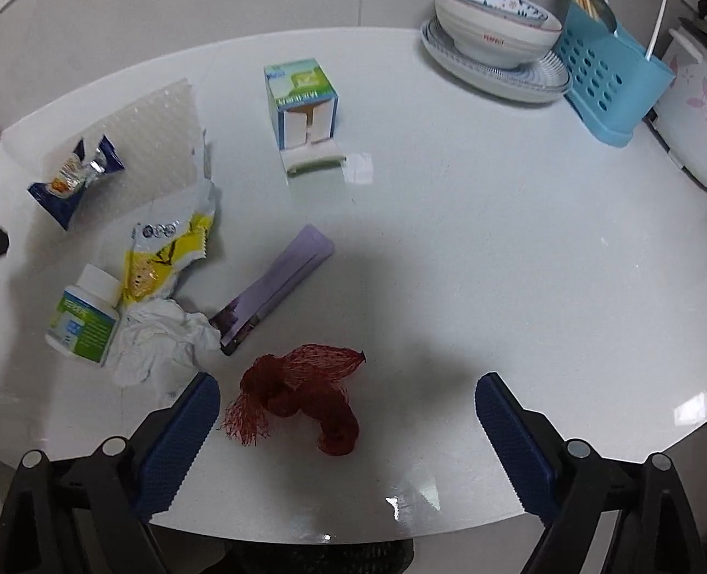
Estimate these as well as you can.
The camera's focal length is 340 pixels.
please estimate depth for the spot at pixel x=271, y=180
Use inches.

Approx. 10.0in.

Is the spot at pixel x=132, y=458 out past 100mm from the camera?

No.

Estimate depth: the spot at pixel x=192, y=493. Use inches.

Approx. 6.6in.

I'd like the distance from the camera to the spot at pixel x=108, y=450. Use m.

Approx. 0.062m.

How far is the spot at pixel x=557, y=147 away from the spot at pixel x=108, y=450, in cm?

Approx. 40.1cm.

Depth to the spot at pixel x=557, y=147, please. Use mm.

Approx. 284mm.

